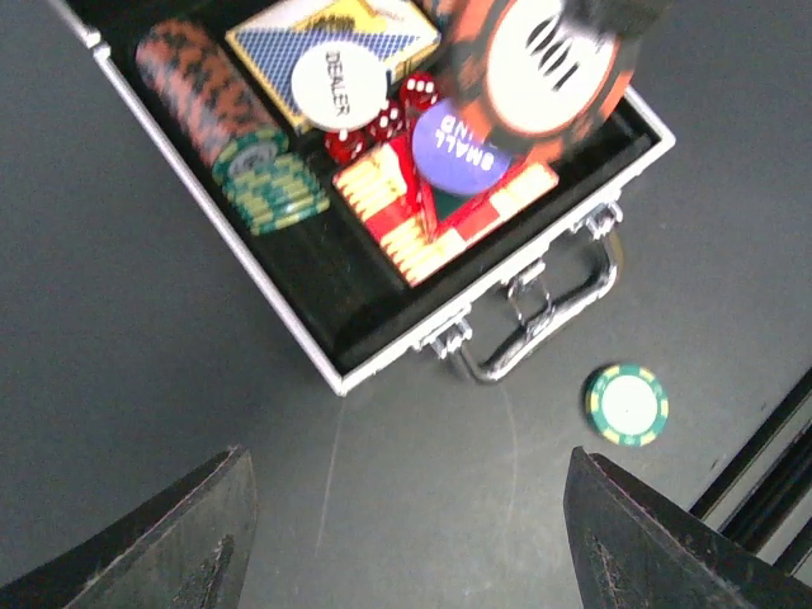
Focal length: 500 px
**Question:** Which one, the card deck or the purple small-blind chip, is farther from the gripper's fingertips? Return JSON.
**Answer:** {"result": "card deck"}

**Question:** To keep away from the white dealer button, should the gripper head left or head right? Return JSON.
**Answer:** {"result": "right"}

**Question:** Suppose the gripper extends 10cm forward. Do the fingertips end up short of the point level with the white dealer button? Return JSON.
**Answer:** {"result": true}

